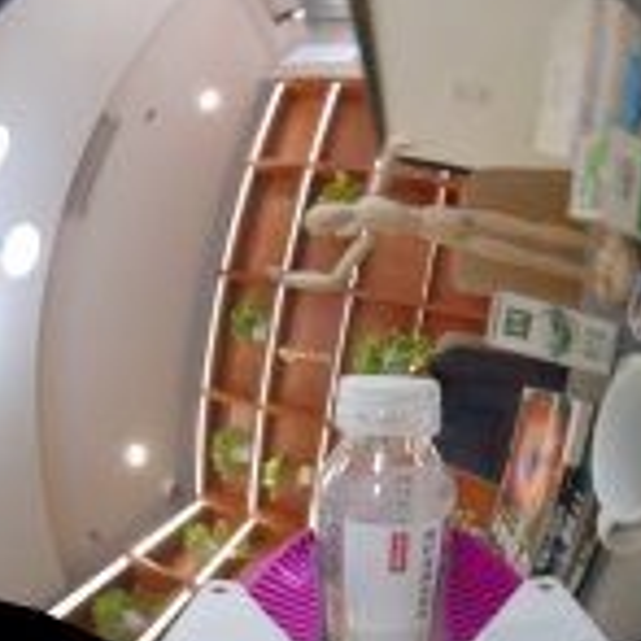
Input: Find the depth of the point at (255, 329). Report lengths in metres.
Output: 2.45
Input: Find the depth of the point at (412, 346). Report lengths in metres.
Output: 2.15
Input: Find the depth of the point at (268, 481). Report lengths in metres.
Output: 2.38
Input: Find the depth of the point at (132, 617). Report lengths in metres.
Output: 1.22
Input: Find the depth of the point at (442, 320). Report lengths in metres.
Output: 2.31
Input: Find the depth of the point at (285, 207). Report lengths in metres.
Output: 2.62
Input: What is the depth value of the point at (612, 573), in metres?
Output: 0.18
Input: Distance of the point at (285, 207) relative to the point at (442, 320), in metres?
Output: 1.33
